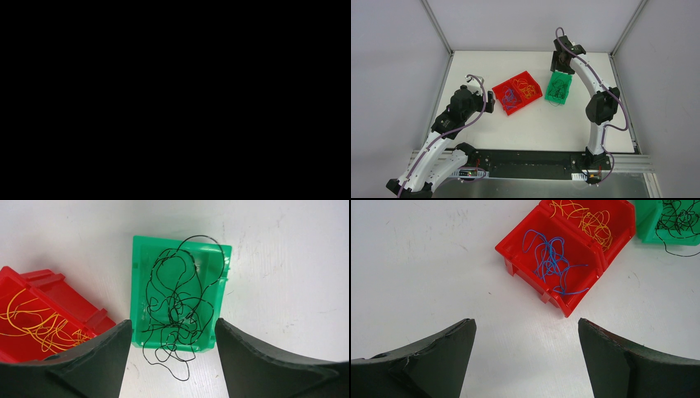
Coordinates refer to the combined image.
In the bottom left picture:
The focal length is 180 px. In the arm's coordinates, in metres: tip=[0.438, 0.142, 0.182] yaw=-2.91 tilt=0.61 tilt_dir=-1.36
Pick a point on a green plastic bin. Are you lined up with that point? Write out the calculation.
Green plastic bin: at (138, 282)
Spot straight below the gripper: (173, 286)
Error right in the image ~ -0.045 m
Error up in the image ~ 0.019 m
Image right, in the arm's axes = (cos(yaw), sin(yaw)) = (cos(-2.91), sin(-2.91)) = (-0.973, -0.230)
Image up, in the arm's axes = (-sin(yaw), cos(yaw)) = (0.230, -0.973)
Move = error right * image right + error up * image up = -0.045 * (-0.973, -0.230) + 0.019 * (0.230, -0.973) = (0.048, -0.008) m
New position = tip + move = (0.438, 0.142) + (0.048, -0.008) = (0.486, 0.134) m
Distance to move = sqrt(0.048**2 + (-0.008)**2) = 0.049 m
Lined up (within 0.02 m)? 0.049 >= 0.02, so no
